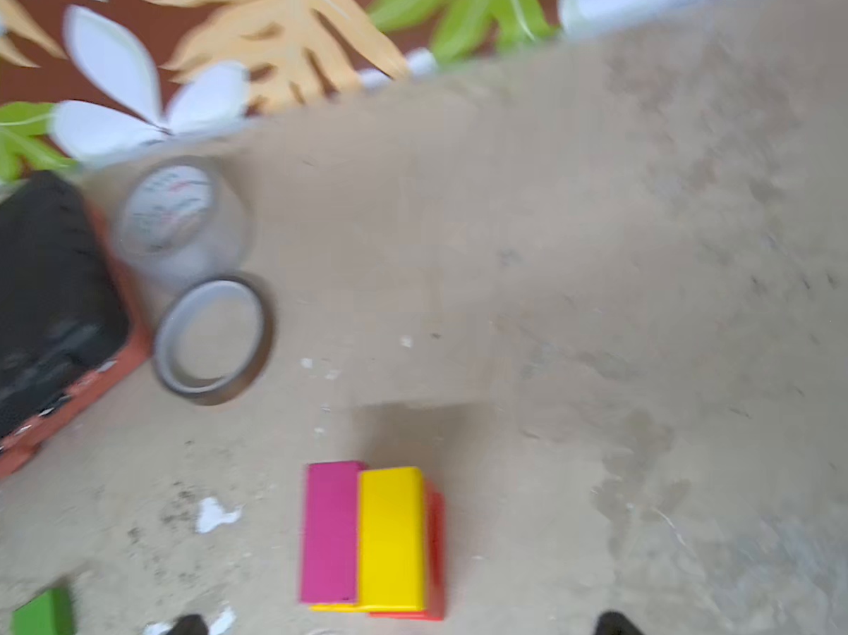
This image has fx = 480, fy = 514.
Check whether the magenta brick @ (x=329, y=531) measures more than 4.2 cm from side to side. no
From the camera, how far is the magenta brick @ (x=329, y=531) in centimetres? 23 cm
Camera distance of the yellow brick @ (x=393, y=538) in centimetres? 22 cm
